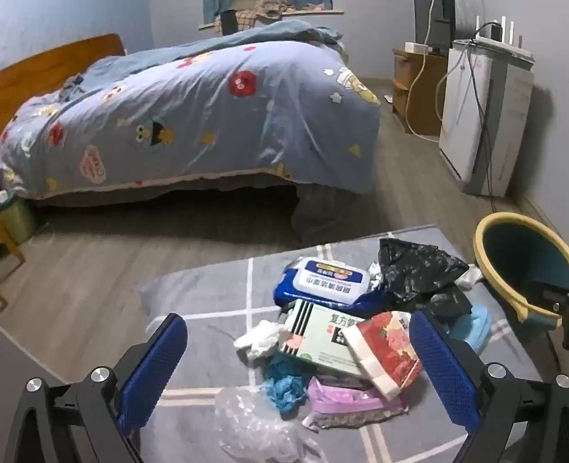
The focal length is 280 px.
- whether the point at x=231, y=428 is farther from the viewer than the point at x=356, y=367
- No
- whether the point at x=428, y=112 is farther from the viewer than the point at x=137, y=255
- Yes
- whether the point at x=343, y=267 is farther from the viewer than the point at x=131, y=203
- No
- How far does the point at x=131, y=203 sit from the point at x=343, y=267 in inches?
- 43 in
